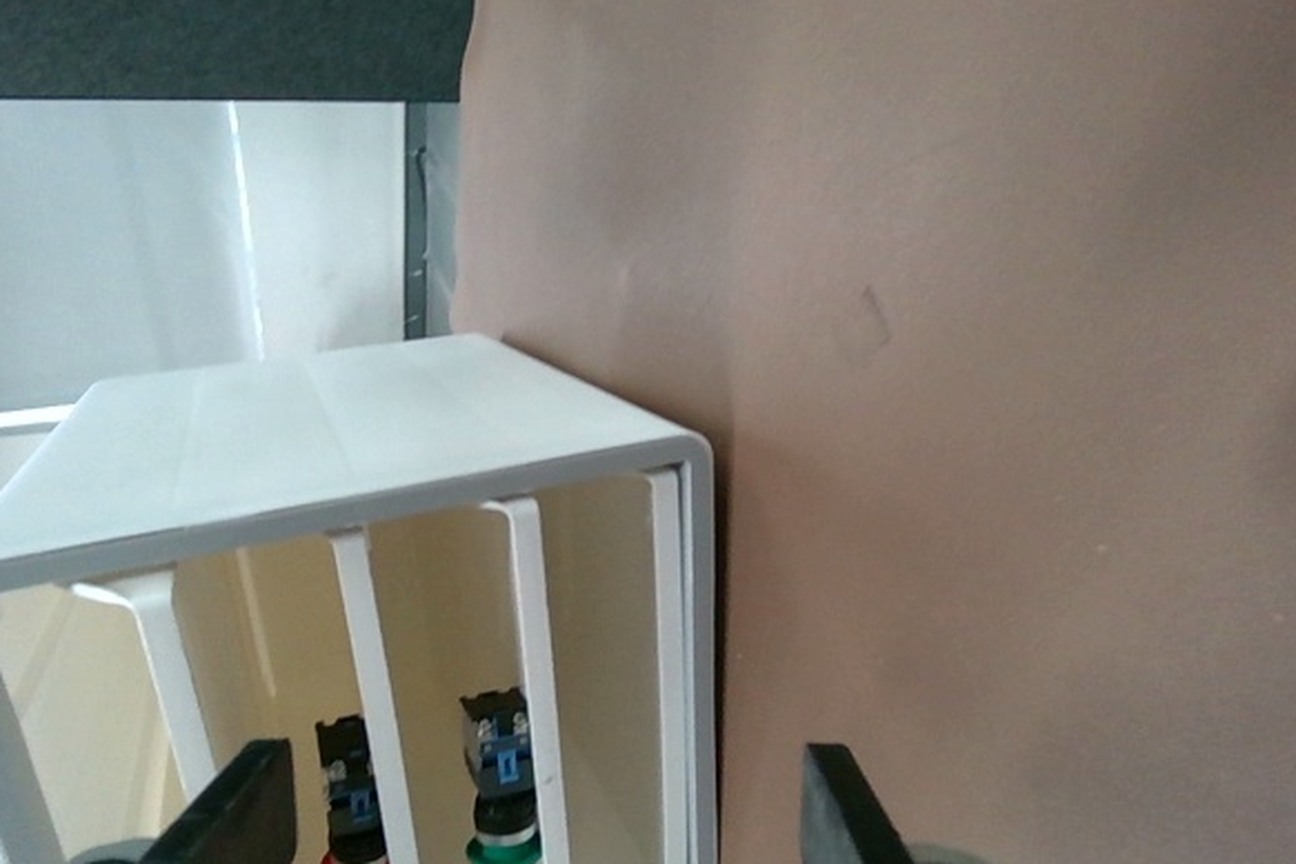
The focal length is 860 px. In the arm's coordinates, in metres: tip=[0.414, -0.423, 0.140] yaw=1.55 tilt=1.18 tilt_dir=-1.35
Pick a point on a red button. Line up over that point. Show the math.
Red button: pixel (347, 811)
Spot straight below the gripper: (1087, 628)
Error right in the image ≈ -0.200 m
Error up in the image ≈ -0.148 m
Image right, in the arm's axes = (cos(yaw), sin(yaw)) = (cos(1.55), sin(1.55)) = (0.021, 1.000)
Image up, in the arm's axes = (-sin(yaw), cos(yaw)) = (-1.000, 0.021)
Move = error right × image right + error up × image up = -0.200 × (0.021, 1.000) + (-0.148) × (-1.000, 0.021) = (0.144, -0.203) m
New position = tip + move = (0.414, -0.423) + (0.144, -0.203) = (0.558, -0.626) m
Distance to move = √(0.144² + (-0.203)²) = 0.249 m
Lined up to begin with (within 0.02 m)? 0.249 ≥ 0.02, so no
